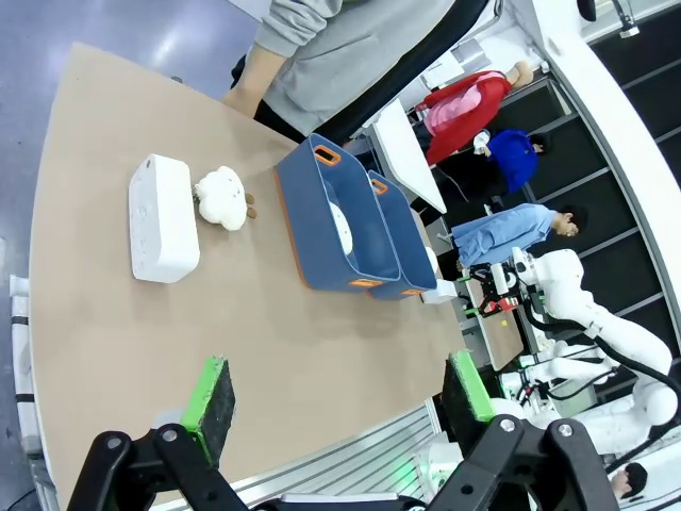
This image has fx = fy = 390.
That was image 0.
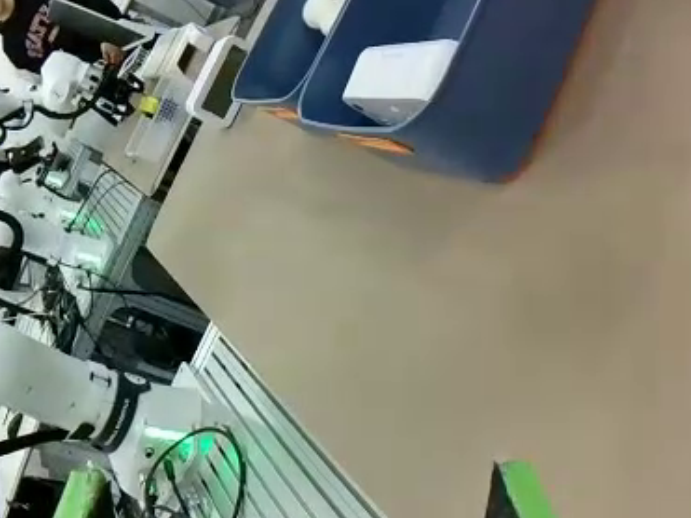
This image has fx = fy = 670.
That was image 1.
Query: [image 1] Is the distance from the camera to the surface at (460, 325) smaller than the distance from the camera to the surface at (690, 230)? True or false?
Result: false
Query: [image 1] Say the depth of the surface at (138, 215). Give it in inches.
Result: around 80.9in
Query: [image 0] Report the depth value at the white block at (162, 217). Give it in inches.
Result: around 14.1in
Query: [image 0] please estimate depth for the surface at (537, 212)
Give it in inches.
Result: around 89.4in
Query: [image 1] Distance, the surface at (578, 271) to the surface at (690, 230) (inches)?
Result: around 3.0in
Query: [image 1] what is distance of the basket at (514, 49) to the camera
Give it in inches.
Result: around 16.6in
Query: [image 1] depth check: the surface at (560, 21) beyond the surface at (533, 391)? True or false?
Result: true
